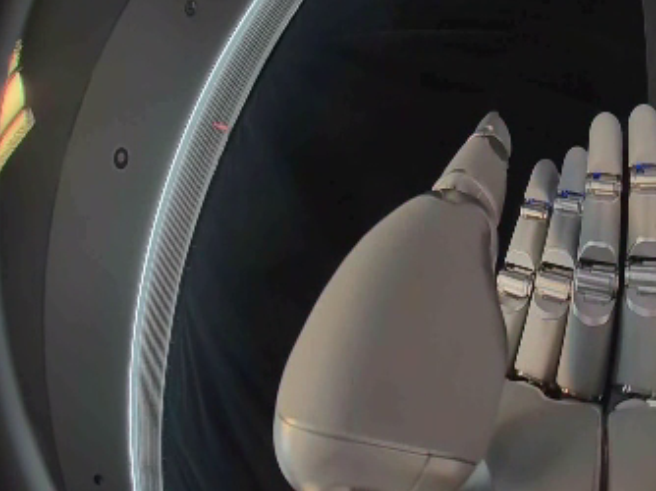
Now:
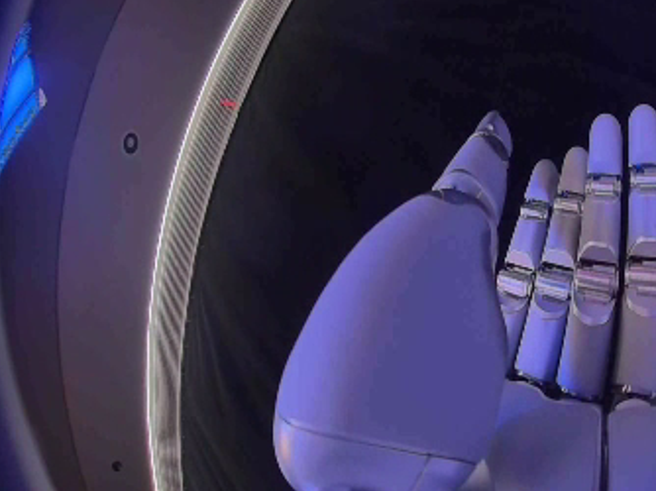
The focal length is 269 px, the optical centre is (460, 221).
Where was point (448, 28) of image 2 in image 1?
[438, 63]
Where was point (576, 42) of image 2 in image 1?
[565, 80]
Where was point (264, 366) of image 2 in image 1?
[246, 394]
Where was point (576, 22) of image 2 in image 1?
[566, 59]
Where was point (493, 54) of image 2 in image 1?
[482, 91]
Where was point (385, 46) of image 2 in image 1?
[376, 78]
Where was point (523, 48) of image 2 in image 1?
[512, 85]
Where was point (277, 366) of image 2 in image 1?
[260, 395]
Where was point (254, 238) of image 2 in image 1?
[240, 264]
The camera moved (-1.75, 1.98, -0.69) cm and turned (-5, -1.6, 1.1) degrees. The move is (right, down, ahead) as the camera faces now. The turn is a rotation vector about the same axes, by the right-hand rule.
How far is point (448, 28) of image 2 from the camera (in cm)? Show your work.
Match in image 1: (438, 63)
Lens distortion: too large to triangulate
Depth ≈ 67.3 cm
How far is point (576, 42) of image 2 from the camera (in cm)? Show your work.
Match in image 1: (565, 80)
Lens distortion: too large to triangulate
Depth ≈ 56.4 cm
